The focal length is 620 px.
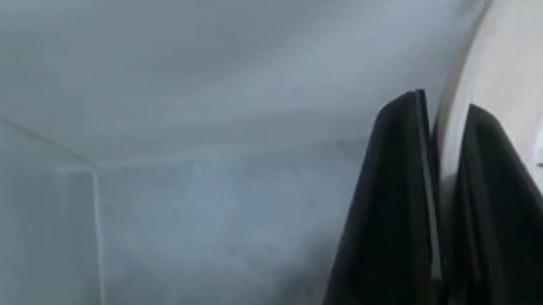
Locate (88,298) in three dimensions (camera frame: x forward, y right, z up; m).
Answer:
(0.804, -0.215, -0.177)

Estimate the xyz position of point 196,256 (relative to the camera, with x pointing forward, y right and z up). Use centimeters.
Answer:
(82.8, -9.1, -13.4)

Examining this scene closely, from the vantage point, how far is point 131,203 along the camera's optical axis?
2.728ft

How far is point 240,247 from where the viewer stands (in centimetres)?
82.9

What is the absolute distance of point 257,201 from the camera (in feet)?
2.74

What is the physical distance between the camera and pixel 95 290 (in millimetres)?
818

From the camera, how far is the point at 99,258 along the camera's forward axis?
827 millimetres

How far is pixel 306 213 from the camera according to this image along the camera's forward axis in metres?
0.83

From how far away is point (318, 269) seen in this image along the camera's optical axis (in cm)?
82.5

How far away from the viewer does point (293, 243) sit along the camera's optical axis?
83.0 cm

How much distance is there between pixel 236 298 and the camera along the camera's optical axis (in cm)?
82.4
